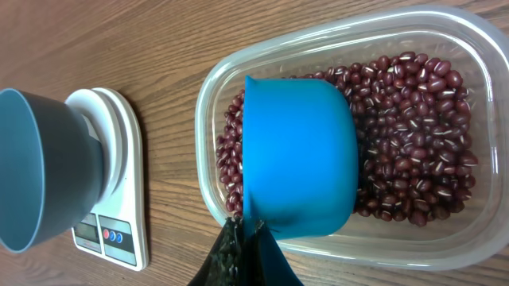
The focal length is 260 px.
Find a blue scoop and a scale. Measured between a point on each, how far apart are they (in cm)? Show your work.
Blue scoop: at (299, 141), depth ≈ 10.3 cm
Scale: at (108, 233), depth ≈ 32.2 cm
Offset across the image ≈ 23.1 cm
Depth offset = 32.2 − 10.3 = 21.9 cm
Straight-line distance = √(offset across the image² + depth offset²) = √(23.1² + 21.9²) = 31.8 cm
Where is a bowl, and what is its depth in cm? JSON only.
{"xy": [439, 31], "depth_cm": 10.9}
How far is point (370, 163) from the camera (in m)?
0.15
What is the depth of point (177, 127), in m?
0.28
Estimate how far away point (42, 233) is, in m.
0.24
